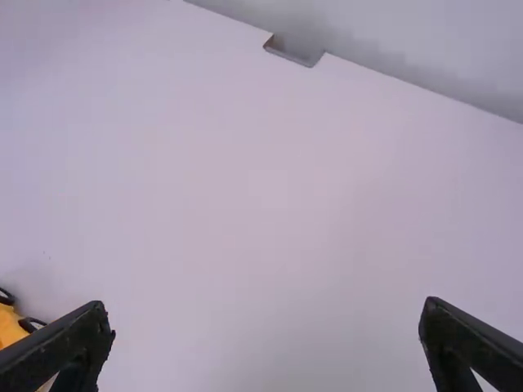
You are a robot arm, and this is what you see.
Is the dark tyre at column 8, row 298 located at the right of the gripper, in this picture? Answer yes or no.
No
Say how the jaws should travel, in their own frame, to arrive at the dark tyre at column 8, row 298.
Left: 7.5 inches, down: 3.8 inches and forward: 4.3 inches
